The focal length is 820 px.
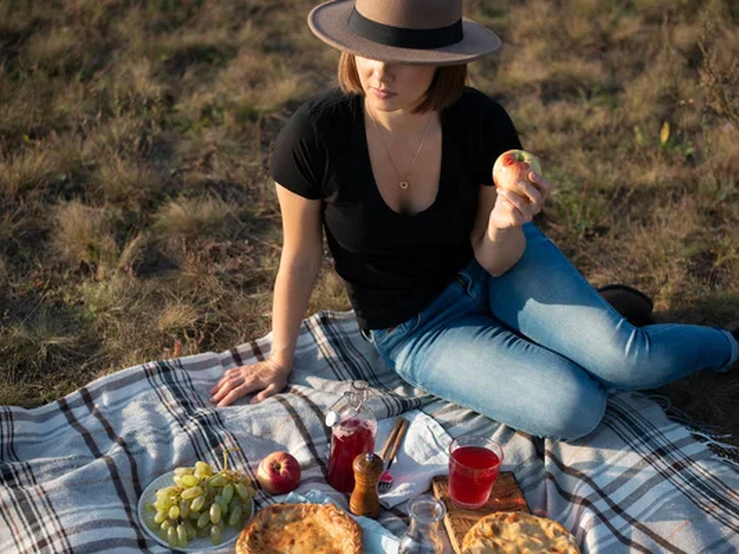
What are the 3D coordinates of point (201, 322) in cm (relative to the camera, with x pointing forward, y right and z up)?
(441, -90, -24)

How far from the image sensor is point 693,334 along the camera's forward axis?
352cm

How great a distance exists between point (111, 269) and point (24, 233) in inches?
26.2

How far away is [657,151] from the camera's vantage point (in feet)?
19.2

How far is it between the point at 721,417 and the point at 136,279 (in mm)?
3102

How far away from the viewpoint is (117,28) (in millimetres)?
6954

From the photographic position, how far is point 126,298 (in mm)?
4371

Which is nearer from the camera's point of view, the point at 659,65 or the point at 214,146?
the point at 214,146

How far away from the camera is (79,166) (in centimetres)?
538

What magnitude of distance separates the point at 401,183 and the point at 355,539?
143 cm

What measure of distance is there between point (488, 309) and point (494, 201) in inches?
20.9

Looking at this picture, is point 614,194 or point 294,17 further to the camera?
point 294,17

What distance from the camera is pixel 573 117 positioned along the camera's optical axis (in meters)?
6.27

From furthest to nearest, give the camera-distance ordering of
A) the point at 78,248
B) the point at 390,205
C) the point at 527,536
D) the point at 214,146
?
the point at 214,146, the point at 78,248, the point at 390,205, the point at 527,536

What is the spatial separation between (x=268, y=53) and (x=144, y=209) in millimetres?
2471

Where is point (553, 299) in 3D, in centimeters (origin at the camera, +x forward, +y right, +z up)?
(345, 78, -10)

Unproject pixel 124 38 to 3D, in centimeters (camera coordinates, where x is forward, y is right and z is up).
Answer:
(686, -205, 200)

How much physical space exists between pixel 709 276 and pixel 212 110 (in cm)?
364

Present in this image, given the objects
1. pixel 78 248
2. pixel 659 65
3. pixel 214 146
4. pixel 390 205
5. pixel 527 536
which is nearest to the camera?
pixel 527 536

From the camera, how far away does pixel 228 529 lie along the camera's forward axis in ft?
9.51

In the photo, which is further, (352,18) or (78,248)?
(78,248)

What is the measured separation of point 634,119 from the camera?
6211 mm

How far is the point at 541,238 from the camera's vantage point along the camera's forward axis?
12.0 feet
